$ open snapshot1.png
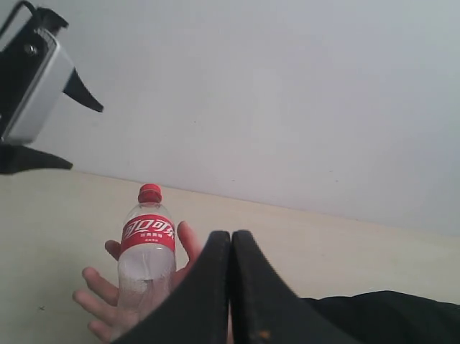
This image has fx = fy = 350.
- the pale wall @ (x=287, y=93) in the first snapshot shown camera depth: 0.698 m.
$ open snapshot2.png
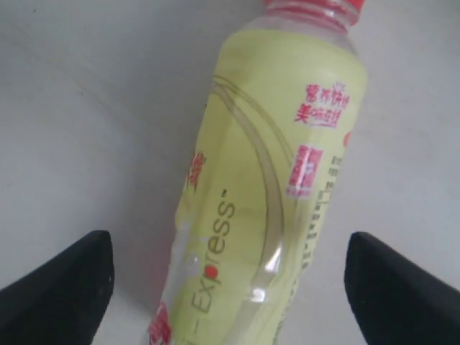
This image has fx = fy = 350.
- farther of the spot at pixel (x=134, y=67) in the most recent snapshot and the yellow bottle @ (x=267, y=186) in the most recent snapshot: The spot at pixel (x=134, y=67) in the most recent snapshot.
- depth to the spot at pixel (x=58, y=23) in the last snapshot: 0.202 m.
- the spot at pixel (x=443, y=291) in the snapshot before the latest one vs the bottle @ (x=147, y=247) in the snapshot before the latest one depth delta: 0.297 m.
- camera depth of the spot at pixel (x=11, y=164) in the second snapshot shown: 0.212 m.
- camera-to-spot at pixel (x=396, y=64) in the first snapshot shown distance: 0.639 m.
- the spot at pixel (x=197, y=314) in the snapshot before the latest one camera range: 0.070 m.
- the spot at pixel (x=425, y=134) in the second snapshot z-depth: 0.183 m.
